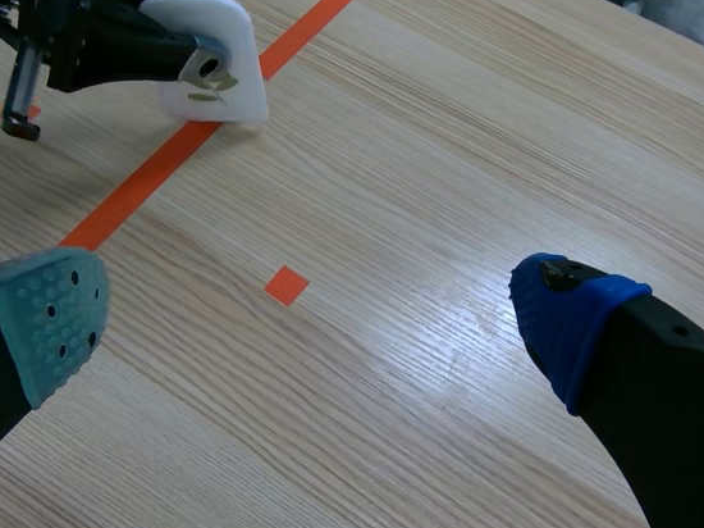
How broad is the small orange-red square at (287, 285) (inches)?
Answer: 0.7 inches.
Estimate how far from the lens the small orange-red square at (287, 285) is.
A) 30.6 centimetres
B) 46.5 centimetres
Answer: A
